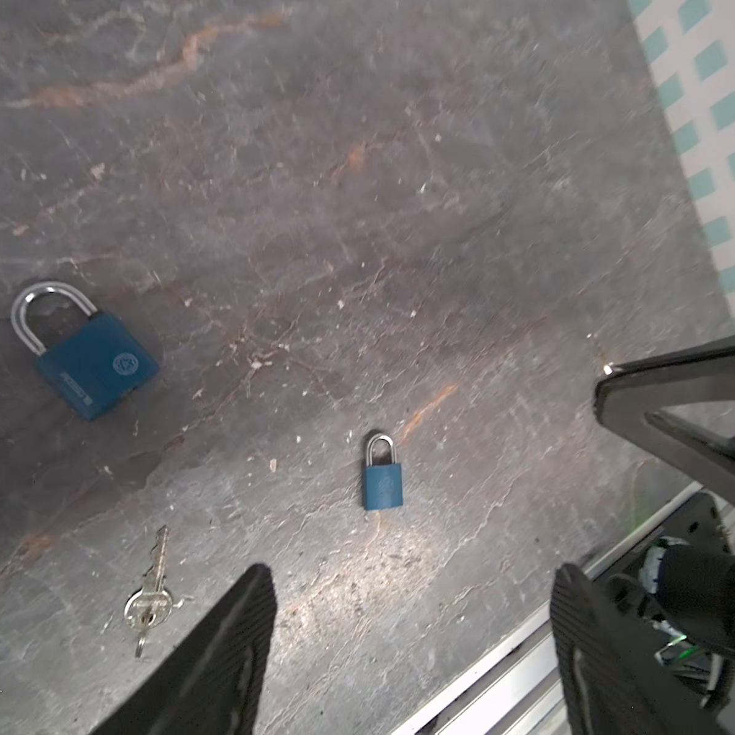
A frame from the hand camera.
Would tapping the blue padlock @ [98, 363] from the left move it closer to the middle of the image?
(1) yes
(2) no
(1)
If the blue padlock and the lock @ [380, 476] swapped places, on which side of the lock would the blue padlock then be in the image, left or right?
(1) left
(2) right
(2)
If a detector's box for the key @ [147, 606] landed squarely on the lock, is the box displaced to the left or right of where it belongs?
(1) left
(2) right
(2)
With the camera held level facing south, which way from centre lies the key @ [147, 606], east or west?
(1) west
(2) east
(2)
